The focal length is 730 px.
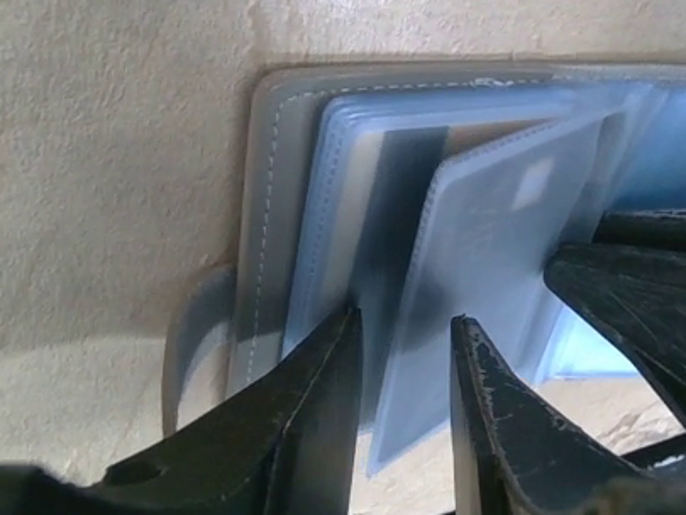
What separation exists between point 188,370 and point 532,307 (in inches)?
3.19

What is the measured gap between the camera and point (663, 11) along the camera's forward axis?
138 mm

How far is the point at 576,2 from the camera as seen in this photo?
0.129m

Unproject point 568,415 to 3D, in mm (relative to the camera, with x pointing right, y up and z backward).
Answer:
(79, -56, -251)

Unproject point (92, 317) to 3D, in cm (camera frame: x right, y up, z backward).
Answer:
(-4.4, -1.1, -13.9)

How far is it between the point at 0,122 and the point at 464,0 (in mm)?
74

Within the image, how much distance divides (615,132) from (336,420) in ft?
0.295

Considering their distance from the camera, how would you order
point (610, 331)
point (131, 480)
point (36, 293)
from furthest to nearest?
1. point (610, 331)
2. point (36, 293)
3. point (131, 480)

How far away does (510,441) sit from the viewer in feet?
0.271

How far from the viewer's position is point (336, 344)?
0.124 m

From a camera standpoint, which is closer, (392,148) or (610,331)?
(392,148)

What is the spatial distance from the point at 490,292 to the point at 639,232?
37 mm

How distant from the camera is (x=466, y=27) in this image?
0.124 meters

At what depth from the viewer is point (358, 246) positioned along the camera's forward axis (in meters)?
0.142

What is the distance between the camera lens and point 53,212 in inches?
4.78

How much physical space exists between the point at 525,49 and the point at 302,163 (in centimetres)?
4.7

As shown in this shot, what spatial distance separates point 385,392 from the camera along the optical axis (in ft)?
0.552

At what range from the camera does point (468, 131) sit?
5.34 inches

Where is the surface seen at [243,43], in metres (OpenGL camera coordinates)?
(-0.015, 0.033, -0.112)

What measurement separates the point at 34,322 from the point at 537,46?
103 mm

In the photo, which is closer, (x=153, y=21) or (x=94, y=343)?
(x=153, y=21)

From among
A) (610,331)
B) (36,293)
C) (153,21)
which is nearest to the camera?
(153,21)

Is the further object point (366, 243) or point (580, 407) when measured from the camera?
point (580, 407)
